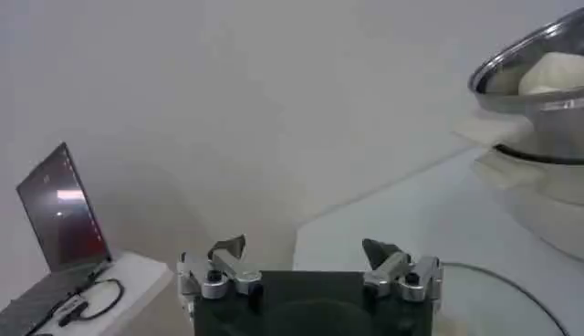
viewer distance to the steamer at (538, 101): 28 cm
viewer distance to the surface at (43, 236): 80 cm
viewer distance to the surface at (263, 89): 69 cm
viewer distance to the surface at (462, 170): 62 cm
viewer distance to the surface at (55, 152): 63 cm
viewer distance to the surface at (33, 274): 99 cm
